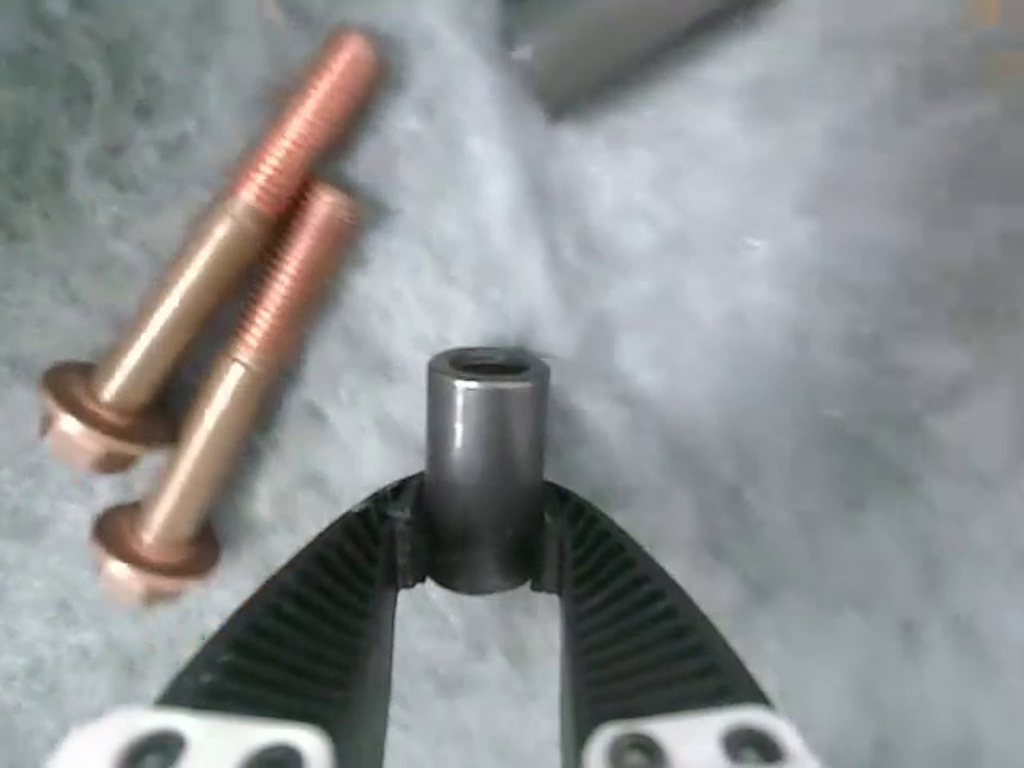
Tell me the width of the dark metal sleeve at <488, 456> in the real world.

roughly 0.018 m

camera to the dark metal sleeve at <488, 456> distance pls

0.109 m, roughly.

